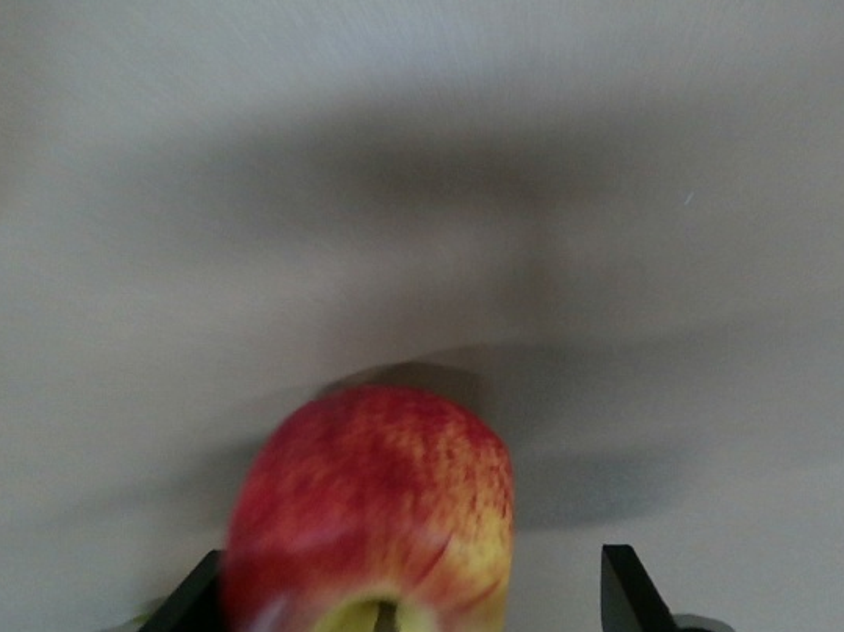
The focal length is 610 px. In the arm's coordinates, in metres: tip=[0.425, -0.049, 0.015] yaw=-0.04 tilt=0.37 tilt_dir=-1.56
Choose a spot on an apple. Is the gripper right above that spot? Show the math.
Apple: at (375, 535)
Where the gripper would land: (425, 561)
Error right in the image ~ -0.007 m
Error up in the image ~ 0.041 m
Image right, in the arm's axes = (cos(yaw), sin(yaw)) = (cos(-0.04), sin(-0.04)) = (0.999, -0.040)
Image up, in the arm's axes = (-sin(yaw), cos(yaw)) = (0.040, 0.999)
Move = error right * image right + error up * image up = -0.007 * (0.999, -0.040) + 0.041 * (0.040, 0.999) = (-0.005, 0.041) m
Target = tip + move = (0.425, -0.049) + (-0.005, 0.041) = (0.420, -0.008) m
Length of the move = sqrt((-0.005)**2 + 0.041**2) = 0.041 m
Lined up (within 0.02 m)? 0.041 >= 0.02, so no
